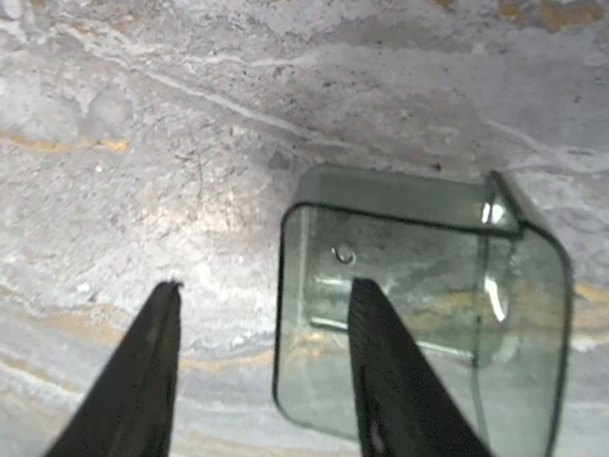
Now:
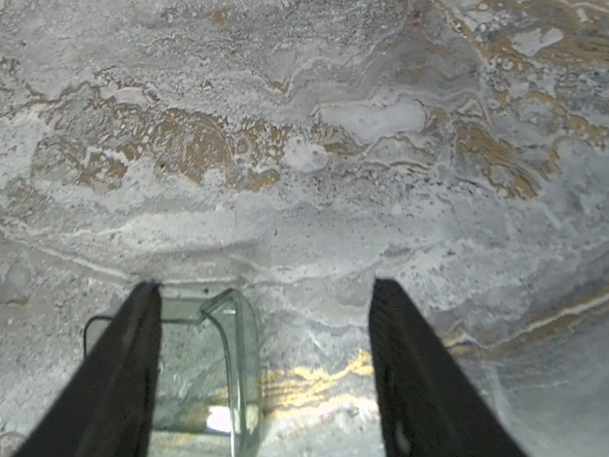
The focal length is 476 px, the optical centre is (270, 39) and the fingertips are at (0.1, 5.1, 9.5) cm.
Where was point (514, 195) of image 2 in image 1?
out of view
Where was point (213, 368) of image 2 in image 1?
[437, 268]
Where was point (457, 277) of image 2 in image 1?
out of view
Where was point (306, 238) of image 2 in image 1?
out of view
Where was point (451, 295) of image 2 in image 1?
out of view
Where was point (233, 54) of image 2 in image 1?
out of view
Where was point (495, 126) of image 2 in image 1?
out of view
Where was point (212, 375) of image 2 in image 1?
[434, 277]
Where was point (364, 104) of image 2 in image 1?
out of view
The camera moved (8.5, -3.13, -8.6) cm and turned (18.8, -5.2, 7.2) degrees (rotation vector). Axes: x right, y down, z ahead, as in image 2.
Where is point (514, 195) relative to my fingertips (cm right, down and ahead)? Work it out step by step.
Same point in image 1: out of view, so can't triangulate
Estimated depth: about 16.3 cm
Right of the camera: about 8.4 cm
Down from the camera: about 5.0 cm
From the fingertips = (right, down, depth) - fingertips = (8.4, 5.0, 16.3) - (0.1, 5.1, 9.5) = (8.3, -0.1, 6.8) cm
Between the fingers? no
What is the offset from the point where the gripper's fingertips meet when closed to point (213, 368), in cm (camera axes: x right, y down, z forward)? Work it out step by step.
Same point in image 1: (437, 268)
Lens distortion: small
Corrected for the turn = (437, 268) rotated by (-18.8, 5.2, -7.2) degrees = (587, 488)
Disparity in x = 587 - 213 = 374 px
Pixels from centre = 587 - 270 = 317 px
Depth = (focal length * move right - pixels from centre * move ahead) / disparity = (476 * 8.5 - 317 * (-8.6)) / 374 = (4046 - (-2726.2)) / 374 = 6772.2 / 374 = 18.1 cm
Right of the camera: about -2.1 cm
Down from the camera: about 11.7 cm
From the fingertips = (right, down, depth) - fingertips = (-2.1, 11.7, 18.1) - (0.1, 5.1, 9.5) = (-2.2, 6.6, 8.6) cm
Between the fingers? no
